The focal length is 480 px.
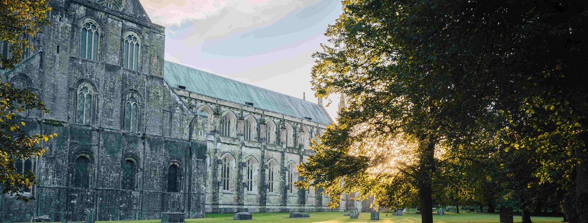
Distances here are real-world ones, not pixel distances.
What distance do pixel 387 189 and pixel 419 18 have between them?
357 inches

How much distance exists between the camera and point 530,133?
12465mm

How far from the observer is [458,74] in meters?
10.9

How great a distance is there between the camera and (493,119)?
12.0 metres

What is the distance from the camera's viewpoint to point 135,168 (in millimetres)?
33632

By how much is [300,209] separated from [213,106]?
18.6 meters

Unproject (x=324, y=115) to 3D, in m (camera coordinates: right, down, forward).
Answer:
(4.82, 0.62, 75.55)

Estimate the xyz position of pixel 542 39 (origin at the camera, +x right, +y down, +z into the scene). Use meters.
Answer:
(5.15, -1.48, 9.84)

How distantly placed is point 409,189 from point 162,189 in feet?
70.8

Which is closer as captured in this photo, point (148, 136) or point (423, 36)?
point (423, 36)

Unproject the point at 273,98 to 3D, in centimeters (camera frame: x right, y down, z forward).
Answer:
(-280, -171, 6463)

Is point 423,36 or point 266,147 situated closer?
point 423,36

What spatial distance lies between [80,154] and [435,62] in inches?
1054

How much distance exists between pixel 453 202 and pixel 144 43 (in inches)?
987

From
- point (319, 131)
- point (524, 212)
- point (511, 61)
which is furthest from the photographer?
point (319, 131)

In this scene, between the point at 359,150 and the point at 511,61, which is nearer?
the point at 511,61

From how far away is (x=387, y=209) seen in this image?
756 inches

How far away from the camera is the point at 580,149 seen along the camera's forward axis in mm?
10745

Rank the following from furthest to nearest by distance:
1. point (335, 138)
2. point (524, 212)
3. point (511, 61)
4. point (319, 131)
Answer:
point (319, 131) → point (524, 212) → point (335, 138) → point (511, 61)

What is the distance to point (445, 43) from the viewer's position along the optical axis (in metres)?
10.5

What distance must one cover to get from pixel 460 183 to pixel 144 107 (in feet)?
81.2

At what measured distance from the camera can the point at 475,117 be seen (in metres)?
11.6

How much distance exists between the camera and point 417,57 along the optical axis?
1137 centimetres
